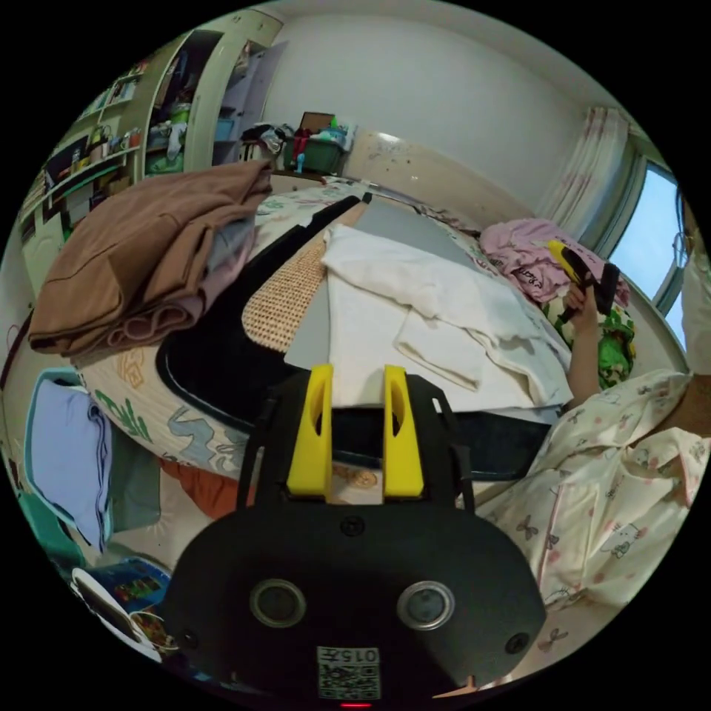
What's the additional depth of point <407, 188> compared with point <515, 415>? Roughly is fine.

roughly 181 centimeters

What depth does the camera see point <344, 449> at? Roughly is fine.

roughly 19 centimeters

Using depth, how far is point <489, 459> from point <407, 188>? Roughly is fine.

roughly 309 centimeters

Compared with point <495, 220>, is point <489, 459> closer to the camera?

yes

What's the spatial distance between point <515, 415> and point <475, 231>? Roughly is fine.

roughly 238 centimeters

Please give distance of point <495, 220> from point <174, 427>. Roughly is fine.

roughly 353 centimeters

